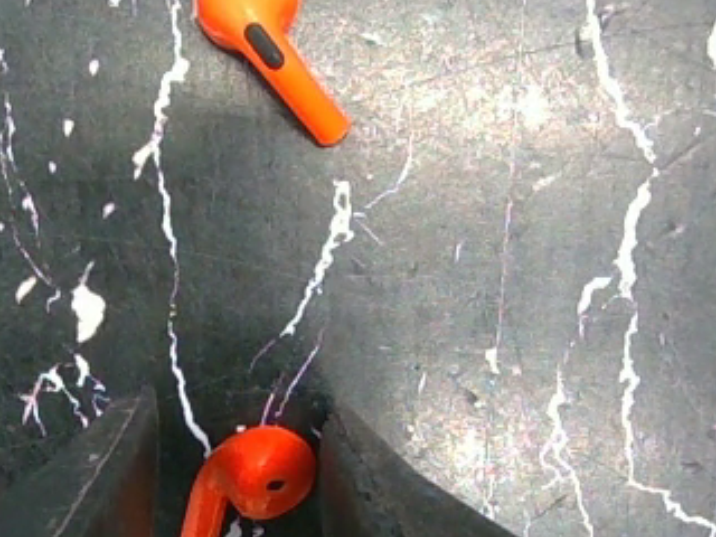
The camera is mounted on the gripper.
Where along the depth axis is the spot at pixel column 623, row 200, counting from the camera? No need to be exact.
0.15 m

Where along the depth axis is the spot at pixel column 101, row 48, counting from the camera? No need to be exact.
0.14 m

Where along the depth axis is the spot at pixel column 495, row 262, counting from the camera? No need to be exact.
0.15 m

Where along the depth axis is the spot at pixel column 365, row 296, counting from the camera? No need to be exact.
0.15 m

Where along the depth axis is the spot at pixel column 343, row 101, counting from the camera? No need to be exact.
0.15 m

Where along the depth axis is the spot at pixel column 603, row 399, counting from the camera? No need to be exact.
0.16 m

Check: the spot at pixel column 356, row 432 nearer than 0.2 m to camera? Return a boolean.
True

